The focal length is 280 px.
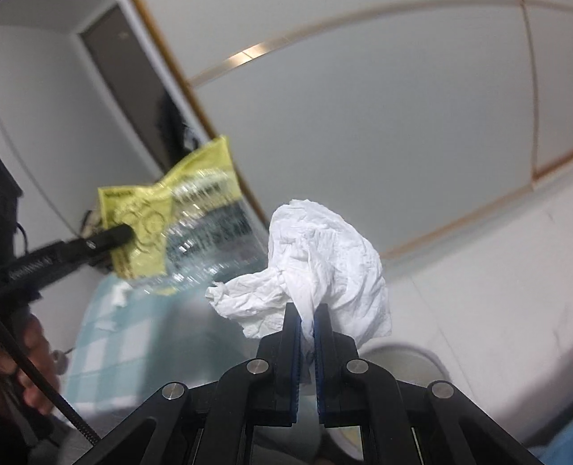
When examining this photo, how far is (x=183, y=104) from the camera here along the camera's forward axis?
16.01 inches

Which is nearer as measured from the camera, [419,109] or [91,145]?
[419,109]

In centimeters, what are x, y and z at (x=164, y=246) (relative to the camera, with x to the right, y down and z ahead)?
(-10.5, 1.1, 21.8)

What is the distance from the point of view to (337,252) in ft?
0.489

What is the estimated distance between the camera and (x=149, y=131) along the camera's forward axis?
8.055ft

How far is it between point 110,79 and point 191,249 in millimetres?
2925

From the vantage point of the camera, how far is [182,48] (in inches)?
13.70

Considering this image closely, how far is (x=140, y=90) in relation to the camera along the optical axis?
217.8 cm

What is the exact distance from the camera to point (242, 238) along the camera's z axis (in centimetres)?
23.2

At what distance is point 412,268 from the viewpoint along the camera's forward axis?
73.0cm

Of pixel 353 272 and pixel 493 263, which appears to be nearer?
pixel 353 272

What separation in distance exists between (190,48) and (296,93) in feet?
0.649

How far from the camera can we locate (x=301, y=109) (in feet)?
1.447

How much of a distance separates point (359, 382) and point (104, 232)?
218mm

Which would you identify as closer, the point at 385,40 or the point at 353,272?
the point at 353,272

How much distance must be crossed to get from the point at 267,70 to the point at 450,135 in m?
0.400

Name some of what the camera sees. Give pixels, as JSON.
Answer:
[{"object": "crumpled white tissue", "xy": [323, 261]}]

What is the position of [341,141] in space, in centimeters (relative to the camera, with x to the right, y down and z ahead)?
(10.1, -16.9, 48.6)
